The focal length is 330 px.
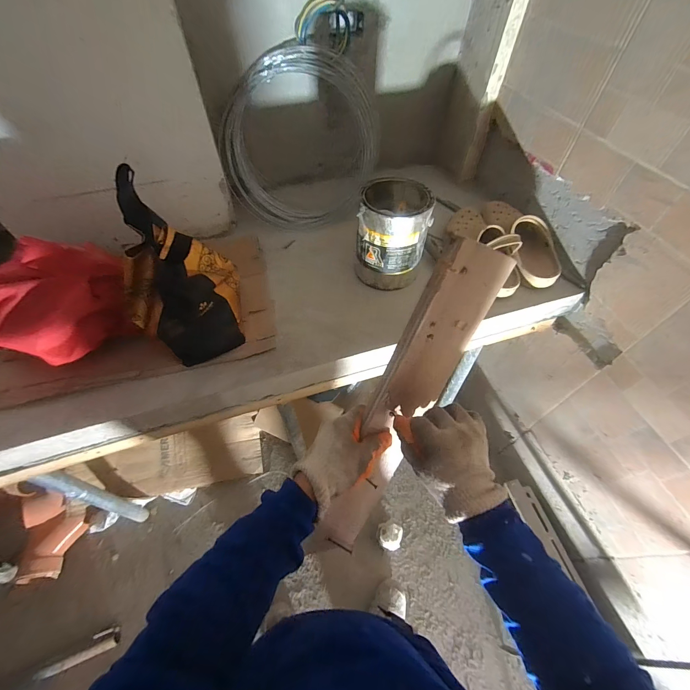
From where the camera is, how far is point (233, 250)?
84.4 cm

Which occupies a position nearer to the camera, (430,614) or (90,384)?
(90,384)

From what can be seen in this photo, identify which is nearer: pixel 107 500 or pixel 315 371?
pixel 315 371

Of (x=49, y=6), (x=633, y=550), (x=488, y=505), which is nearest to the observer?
(x=488, y=505)

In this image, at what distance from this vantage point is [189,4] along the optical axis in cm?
69.6

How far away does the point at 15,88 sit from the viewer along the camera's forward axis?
598 mm

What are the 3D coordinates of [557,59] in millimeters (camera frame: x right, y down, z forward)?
(471, -634, 725)

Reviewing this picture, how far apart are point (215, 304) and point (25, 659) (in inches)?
57.18

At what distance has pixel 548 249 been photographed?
0.823 meters

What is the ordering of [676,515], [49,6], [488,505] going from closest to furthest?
[488,505]
[49,6]
[676,515]

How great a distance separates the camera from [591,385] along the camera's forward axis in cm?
85.6

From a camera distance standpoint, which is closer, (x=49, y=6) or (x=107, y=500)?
(x=49, y=6)

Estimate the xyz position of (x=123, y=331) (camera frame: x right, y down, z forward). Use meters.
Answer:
(-0.467, -0.027, 0.682)

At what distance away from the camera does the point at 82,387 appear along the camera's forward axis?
0.666m

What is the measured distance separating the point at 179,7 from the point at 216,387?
2.669 feet

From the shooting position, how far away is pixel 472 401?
1324 mm

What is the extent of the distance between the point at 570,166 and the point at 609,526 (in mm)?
966

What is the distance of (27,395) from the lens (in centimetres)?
63.4

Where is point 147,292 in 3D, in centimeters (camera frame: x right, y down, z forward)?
(-36.1, -9.5, 59.1)

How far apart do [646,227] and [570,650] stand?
0.733 metres

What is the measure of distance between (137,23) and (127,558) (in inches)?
61.29

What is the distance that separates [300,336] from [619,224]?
0.727 m

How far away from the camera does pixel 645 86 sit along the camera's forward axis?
590 millimetres
